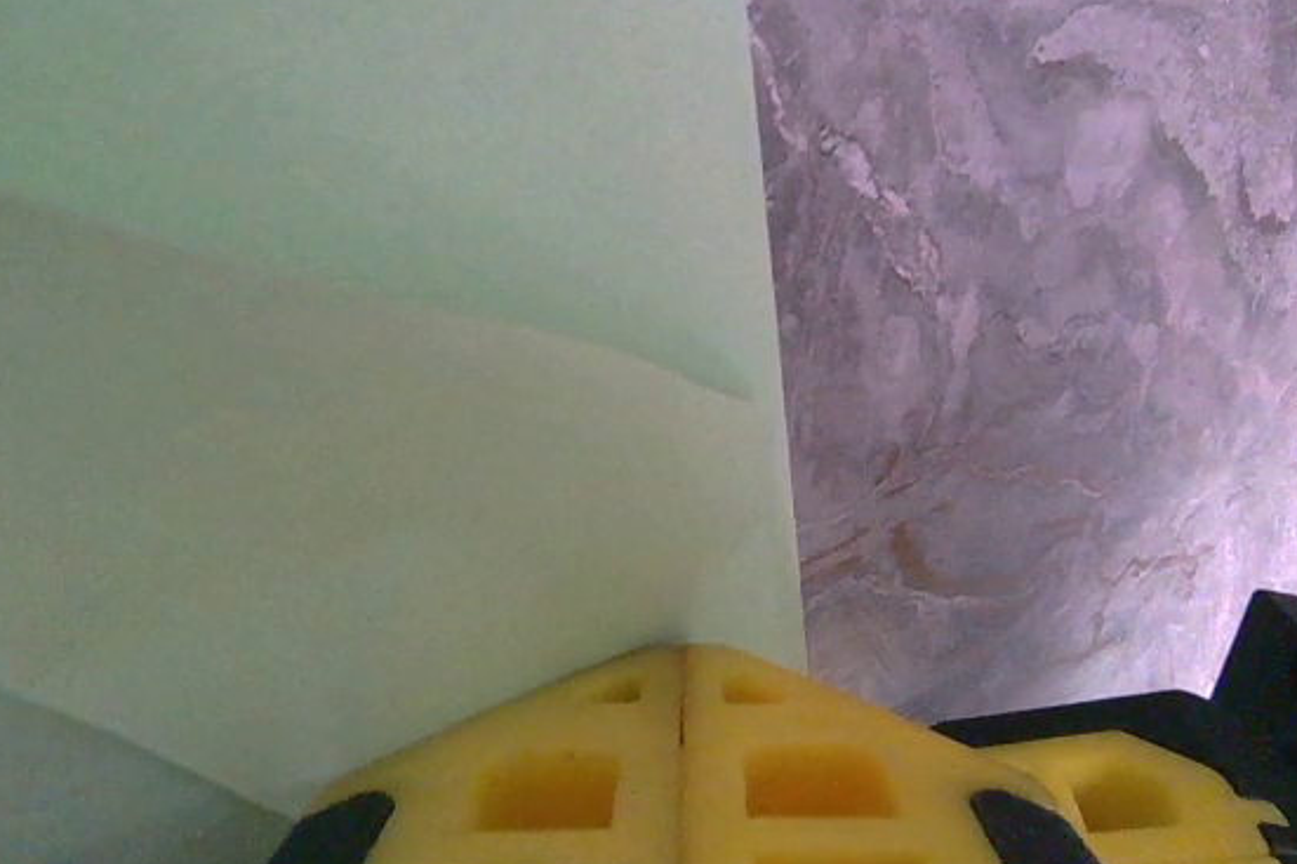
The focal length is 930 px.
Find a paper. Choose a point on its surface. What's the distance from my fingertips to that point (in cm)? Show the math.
Where the fingertips would meet: at (674, 697), depth ~ 9.3 cm
Paper: at (260, 523), depth ~ 5.9 cm
Ahead = object depth - fingertip depth = 5.9 - 9.3 = -3.4 cm
Right of the fingertips ~ -2.7 cm
Down from the fingertips ~ -2.4 cm
Distance = sqrt(ahead**2 + right**2 + down**2) = sqrt((-3.4)**2 + (-2.7)**2 + (-2.4)**2) = 5.0 cm
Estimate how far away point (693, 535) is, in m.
0.088
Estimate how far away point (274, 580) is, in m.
0.061
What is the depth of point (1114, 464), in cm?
16.1
